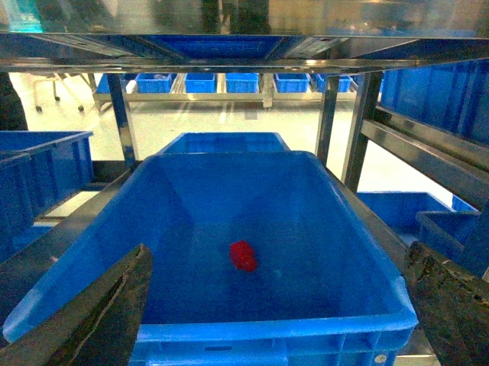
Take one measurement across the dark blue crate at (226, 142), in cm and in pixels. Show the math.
Real size ≈ 32.8 cm
Endpoints: (170, 142), (284, 142)
Apparent size = 284 − 170 = 114 px
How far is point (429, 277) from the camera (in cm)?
8.8
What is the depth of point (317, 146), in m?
1.04
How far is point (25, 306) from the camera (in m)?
0.25
